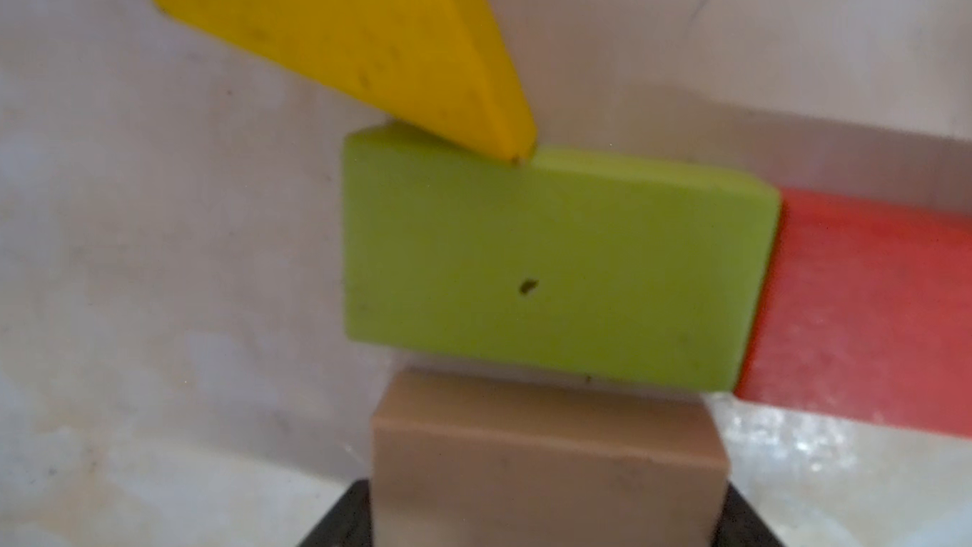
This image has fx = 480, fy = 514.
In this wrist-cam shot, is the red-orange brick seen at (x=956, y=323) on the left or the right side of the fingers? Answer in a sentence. The lateral correction needed for the red-orange brick seen at (x=956, y=323) is to the right.
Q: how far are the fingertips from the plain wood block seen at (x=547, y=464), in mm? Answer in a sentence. Measured from the fingertips, the plain wood block seen at (x=547, y=464) is 22 mm away.
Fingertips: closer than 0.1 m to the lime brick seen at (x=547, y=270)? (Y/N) Y
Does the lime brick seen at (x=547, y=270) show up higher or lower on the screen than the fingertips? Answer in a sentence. In the frame, the lime brick seen at (x=547, y=270) appears higher than the fingertips.
